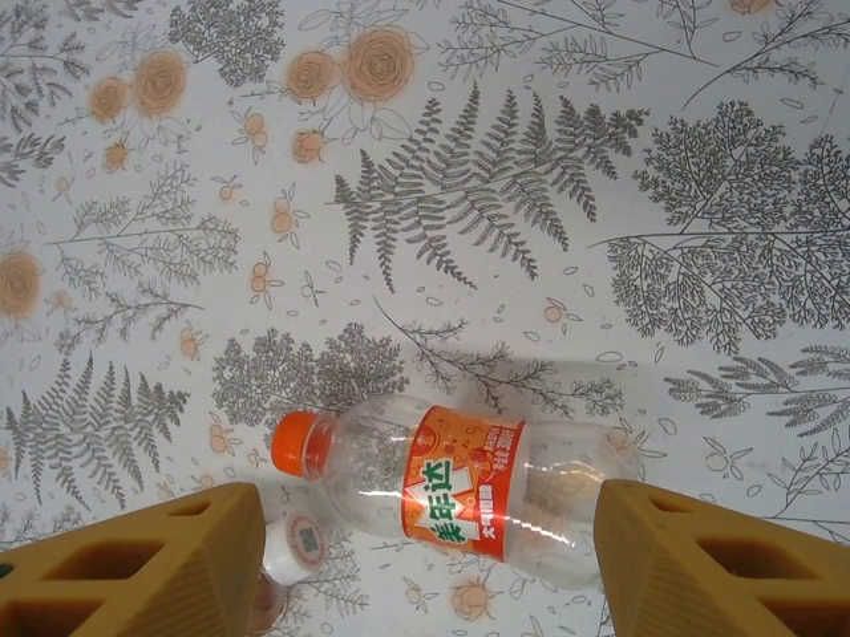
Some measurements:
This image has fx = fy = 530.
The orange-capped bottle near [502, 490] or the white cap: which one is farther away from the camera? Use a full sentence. Of the pair the orange-capped bottle near [502, 490] and the white cap, the one farther out is the white cap.
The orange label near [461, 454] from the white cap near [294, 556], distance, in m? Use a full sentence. The actual distance between the orange label near [461, 454] and the white cap near [294, 556] is close to 0.101 meters.
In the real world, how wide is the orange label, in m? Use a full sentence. The width of the orange label is 0.040 meters.
